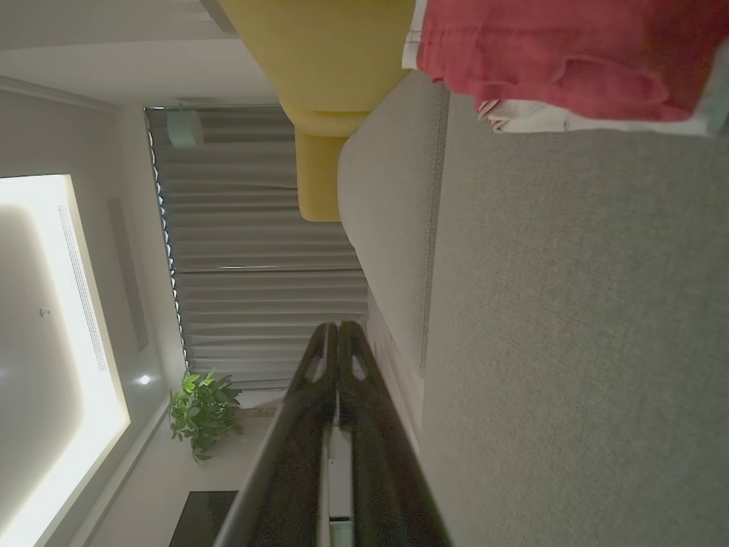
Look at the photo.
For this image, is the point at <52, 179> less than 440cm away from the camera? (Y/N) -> Y
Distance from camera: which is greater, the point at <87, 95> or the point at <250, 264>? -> point at <250, 264>
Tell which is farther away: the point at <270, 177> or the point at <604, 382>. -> point at <270, 177>
